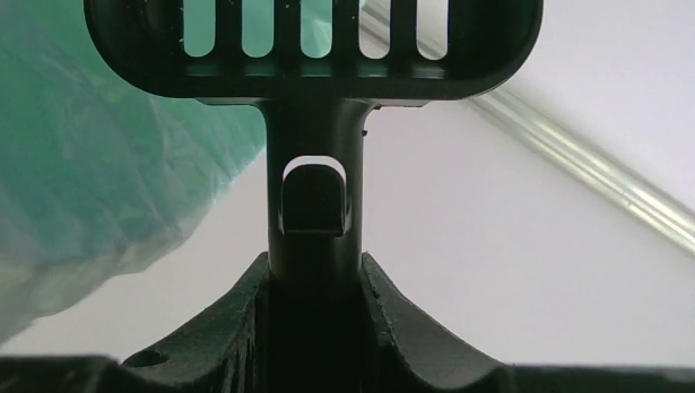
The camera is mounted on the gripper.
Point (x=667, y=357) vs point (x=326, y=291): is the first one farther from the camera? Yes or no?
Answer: Yes
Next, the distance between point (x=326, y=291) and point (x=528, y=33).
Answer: 0.076m
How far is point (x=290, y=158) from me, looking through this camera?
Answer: 0.113m
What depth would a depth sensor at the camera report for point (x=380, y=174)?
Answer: 0.555m
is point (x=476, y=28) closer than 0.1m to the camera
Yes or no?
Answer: No
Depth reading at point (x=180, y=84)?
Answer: 0.106m
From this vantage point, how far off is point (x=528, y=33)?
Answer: 0.113m
